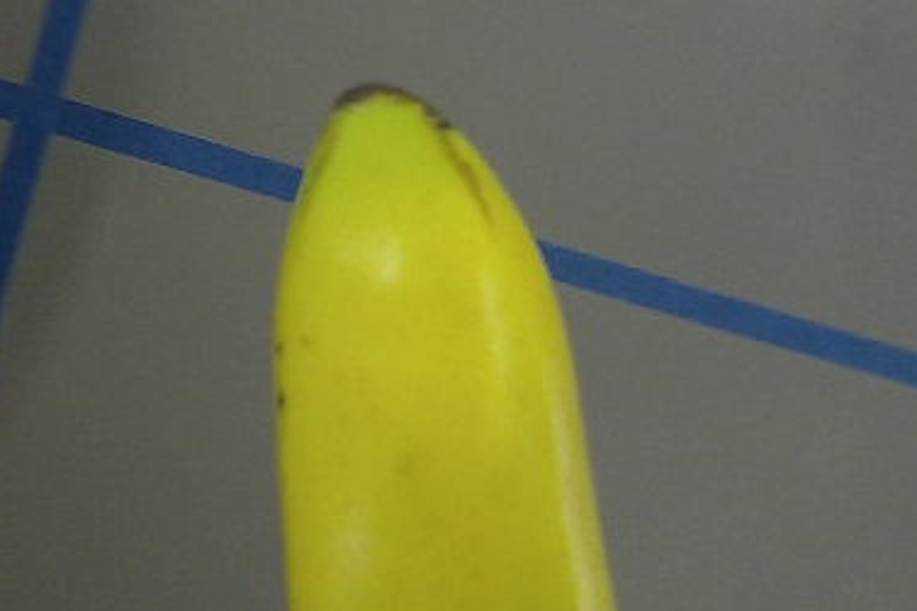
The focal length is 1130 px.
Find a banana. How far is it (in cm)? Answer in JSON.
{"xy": [451, 602], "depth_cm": 12.8}
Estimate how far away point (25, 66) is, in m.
0.304
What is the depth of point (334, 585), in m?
0.133
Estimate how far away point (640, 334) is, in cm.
32.7
